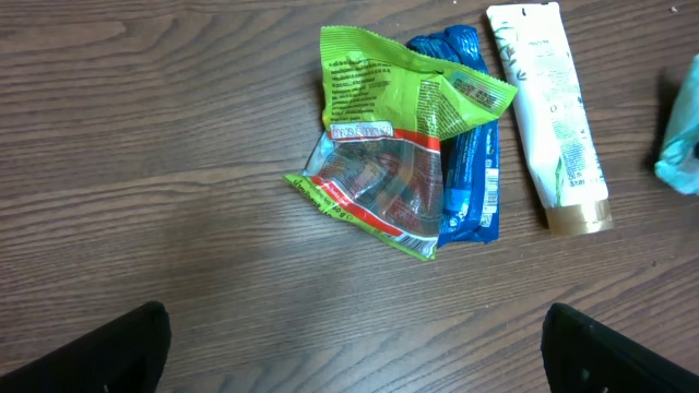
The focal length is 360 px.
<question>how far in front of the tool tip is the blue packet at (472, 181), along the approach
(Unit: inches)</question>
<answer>7.3in</answer>
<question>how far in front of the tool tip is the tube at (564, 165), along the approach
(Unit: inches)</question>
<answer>8.2in</answer>
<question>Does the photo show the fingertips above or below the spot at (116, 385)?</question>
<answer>Above</answer>
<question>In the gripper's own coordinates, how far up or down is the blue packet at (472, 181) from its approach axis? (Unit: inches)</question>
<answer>Down 1.6in</answer>
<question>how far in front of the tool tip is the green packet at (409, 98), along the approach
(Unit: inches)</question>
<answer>7.1in</answer>
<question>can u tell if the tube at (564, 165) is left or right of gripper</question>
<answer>Right</answer>
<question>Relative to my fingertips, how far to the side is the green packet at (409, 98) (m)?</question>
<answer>Right 0.041m</answer>
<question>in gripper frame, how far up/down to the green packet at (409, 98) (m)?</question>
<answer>Up 0.025m</answer>
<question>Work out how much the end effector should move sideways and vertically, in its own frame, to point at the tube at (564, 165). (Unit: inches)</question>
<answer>Right 7.1in; down 1.3in</answer>
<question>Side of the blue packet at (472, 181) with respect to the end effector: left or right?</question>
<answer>Right</answer>
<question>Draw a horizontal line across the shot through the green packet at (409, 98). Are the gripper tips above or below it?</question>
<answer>Below</answer>
